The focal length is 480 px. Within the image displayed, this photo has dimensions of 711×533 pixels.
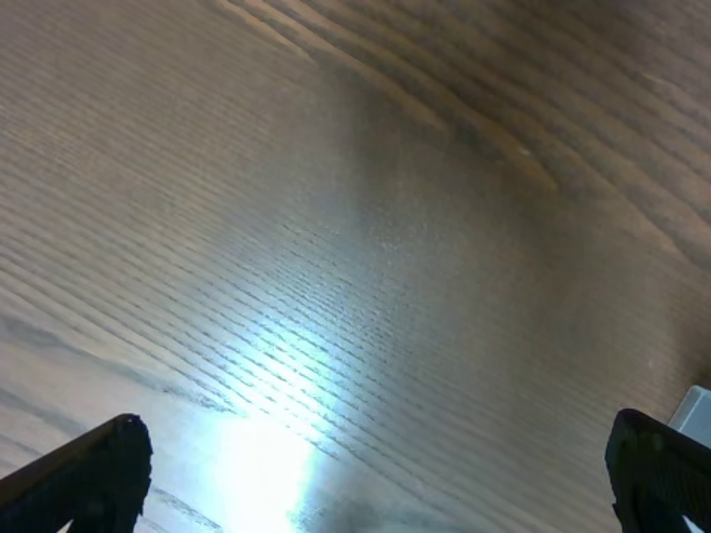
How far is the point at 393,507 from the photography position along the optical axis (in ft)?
0.878

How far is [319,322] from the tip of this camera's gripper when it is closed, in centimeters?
16.3

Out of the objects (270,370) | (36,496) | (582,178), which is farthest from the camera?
(270,370)

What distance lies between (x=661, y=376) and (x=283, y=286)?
0.207m

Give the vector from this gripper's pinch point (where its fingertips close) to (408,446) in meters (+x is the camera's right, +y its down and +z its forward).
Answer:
(0.027, 0.065, 0.168)

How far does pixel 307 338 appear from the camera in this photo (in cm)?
25.9

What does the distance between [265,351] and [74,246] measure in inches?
4.60

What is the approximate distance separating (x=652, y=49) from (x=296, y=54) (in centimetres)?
17.6

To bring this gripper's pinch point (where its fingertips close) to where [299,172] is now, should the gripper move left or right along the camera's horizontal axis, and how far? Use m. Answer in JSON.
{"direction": "left", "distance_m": 0.030}

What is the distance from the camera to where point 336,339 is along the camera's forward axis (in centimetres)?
25.8

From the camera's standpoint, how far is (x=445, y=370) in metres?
0.257

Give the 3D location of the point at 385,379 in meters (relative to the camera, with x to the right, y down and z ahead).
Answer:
(0.016, 0.061, 0.259)

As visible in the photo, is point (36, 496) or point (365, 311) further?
point (365, 311)

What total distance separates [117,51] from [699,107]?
0.966ft

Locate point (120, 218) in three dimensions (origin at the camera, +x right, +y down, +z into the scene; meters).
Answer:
(-0.124, -0.025, 0.257)

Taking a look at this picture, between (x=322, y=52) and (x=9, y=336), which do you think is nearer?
(x=322, y=52)

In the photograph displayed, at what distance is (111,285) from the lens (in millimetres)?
261

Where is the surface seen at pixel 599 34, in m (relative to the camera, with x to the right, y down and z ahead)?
(0.120, -0.114, 0.232)

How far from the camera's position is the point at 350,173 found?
247mm

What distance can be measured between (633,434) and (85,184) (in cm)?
26.8

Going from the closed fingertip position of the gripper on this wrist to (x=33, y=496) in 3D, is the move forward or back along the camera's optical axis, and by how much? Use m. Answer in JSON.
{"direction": "back", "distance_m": 0.027}

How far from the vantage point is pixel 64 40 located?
0.811 ft

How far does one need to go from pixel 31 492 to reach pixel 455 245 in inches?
8.23

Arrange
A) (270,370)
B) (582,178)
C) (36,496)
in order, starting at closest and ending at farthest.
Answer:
1. (36,496)
2. (582,178)
3. (270,370)

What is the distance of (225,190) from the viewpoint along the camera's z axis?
25.2 centimetres

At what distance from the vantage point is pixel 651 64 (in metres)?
0.232
